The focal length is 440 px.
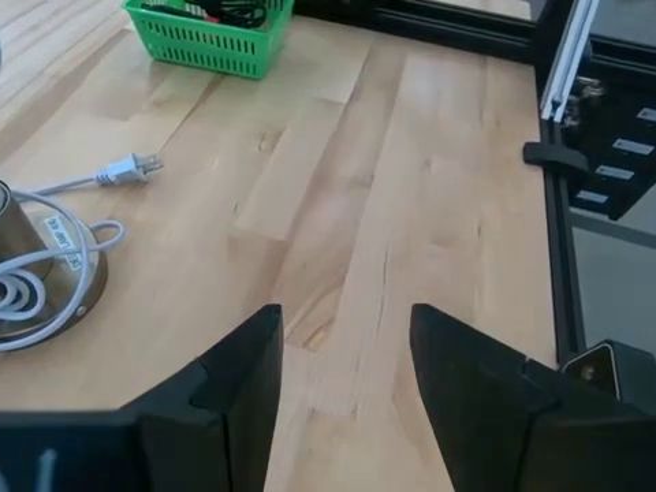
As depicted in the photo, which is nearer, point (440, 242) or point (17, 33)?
point (440, 242)

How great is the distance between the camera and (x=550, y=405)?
61 millimetres

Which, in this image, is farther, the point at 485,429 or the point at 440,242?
the point at 440,242

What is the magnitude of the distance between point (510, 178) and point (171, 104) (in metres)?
0.325

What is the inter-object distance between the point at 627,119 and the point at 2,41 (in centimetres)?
72.0

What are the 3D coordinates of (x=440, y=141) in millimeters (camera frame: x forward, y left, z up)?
(432, -108, 101)

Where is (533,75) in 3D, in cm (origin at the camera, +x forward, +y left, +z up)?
(53.2, -24.3, 20.1)

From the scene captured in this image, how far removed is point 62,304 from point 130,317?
42 millimetres

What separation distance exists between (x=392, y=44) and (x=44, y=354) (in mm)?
486

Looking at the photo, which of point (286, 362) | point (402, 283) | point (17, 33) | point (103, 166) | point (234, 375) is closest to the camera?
point (234, 375)

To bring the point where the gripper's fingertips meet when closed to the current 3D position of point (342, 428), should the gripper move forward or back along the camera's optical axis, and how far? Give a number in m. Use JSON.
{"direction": "forward", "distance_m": 0.144}

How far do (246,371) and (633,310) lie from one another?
1.458 meters

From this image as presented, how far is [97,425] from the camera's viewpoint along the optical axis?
0.034m

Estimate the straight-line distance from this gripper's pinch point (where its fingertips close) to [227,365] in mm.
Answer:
44

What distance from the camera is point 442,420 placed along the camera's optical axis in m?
0.089

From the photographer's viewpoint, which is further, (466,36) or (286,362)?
(466,36)

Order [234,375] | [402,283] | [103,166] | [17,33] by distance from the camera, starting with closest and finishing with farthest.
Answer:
1. [234,375]
2. [402,283]
3. [103,166]
4. [17,33]

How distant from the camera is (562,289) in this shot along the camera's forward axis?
33.6 cm

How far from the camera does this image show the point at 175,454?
0.137 feet

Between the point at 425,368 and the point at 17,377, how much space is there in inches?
10.04

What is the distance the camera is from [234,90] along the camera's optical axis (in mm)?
445

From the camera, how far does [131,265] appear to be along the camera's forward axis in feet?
0.991

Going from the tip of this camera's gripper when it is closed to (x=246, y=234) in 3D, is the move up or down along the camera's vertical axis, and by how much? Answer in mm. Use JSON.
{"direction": "up", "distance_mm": 29}

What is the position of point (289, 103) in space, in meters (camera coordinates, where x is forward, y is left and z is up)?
(0.442, 0.039, 0.143)

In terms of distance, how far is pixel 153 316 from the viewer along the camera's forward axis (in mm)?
281

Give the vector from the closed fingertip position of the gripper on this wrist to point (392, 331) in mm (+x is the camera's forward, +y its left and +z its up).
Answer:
(187, -37, -37)

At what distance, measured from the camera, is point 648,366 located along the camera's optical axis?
0.244m
